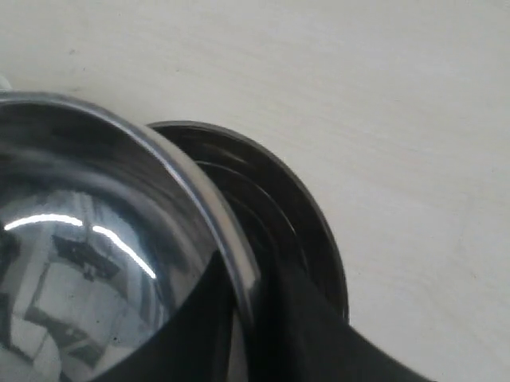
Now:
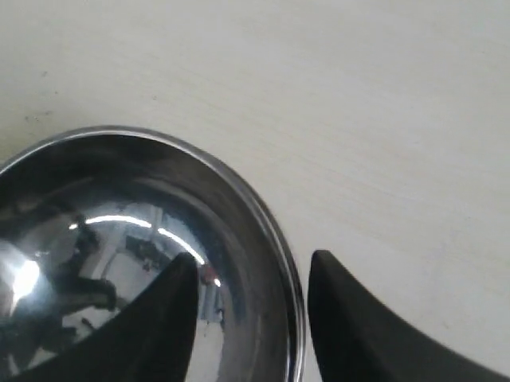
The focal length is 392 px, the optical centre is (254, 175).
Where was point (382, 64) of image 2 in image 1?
[404, 21]
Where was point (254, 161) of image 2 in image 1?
[278, 125]
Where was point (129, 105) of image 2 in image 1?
[154, 77]
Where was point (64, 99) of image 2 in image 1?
[92, 75]
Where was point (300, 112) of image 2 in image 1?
[322, 74]
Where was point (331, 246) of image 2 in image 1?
[357, 203]
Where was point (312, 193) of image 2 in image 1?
[336, 154]
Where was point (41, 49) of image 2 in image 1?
[67, 28]
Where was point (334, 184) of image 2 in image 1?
[358, 143]
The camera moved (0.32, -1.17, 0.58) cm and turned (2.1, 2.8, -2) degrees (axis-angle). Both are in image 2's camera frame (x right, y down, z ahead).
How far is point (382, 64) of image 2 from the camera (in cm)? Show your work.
Same point in image 1: (404, 21)
Lens distortion: small
With the camera's turn undone = (404, 21) rotated by (-2.1, -2.8, 2) degrees = (385, 45)
Shift in y = 45 - 64 = -19 px
Pixels from centre = 45 - 175 = -130 px
Depth = (focal length * move down - pixels from centre * move ahead) / shift = (392 * (-1.17) - (-130) * 0.58) / (-19) = (-458.64 - (-75.4)) / (-19) = -383.24 / (-19) = 20.2 cm
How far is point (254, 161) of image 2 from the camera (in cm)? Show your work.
Same point in image 1: (278, 125)
Lens distortion: small
With the camera's turn undone = (278, 125) rotated by (-2.1, -2.8, 2) degrees = (260, 140)
Shift in y = 140 - 161 = -21 px
Pixels from centre = 140 - 175 = -35 px
Depth = (focal length * move down - pixels from centre * move ahead) / shift = (392 * (-1.17) - (-35) * 0.58) / (-21) = (-458.64 - (-20.3)) / (-21) = -438.34 / (-21) = 20.9 cm
